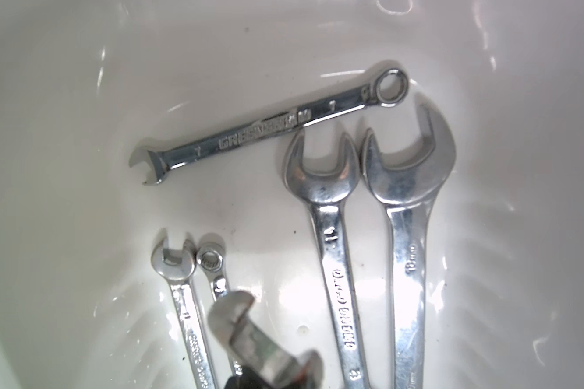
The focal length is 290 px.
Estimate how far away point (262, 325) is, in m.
0.145
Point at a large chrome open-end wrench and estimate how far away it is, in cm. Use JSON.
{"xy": [322, 190], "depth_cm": 12.3}
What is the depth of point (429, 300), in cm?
13.6
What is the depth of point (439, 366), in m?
0.147
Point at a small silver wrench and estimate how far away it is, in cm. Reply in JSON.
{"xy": [363, 96], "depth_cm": 11.1}
